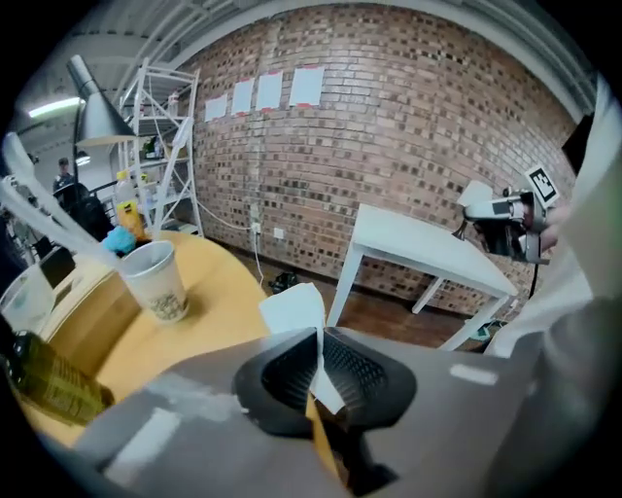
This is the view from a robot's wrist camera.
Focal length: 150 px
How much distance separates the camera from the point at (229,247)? 1.6 metres
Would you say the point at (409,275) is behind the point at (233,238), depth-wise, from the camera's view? No
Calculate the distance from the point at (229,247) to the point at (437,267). 1.9 metres
